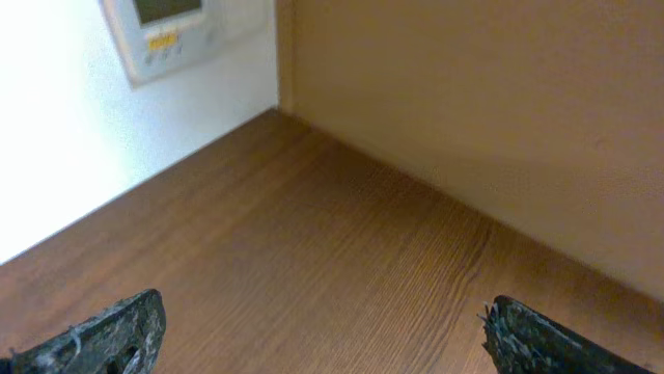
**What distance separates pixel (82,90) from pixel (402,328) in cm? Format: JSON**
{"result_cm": 41.2}

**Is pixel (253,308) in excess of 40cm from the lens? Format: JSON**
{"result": false}

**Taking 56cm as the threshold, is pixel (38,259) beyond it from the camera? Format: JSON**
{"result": false}

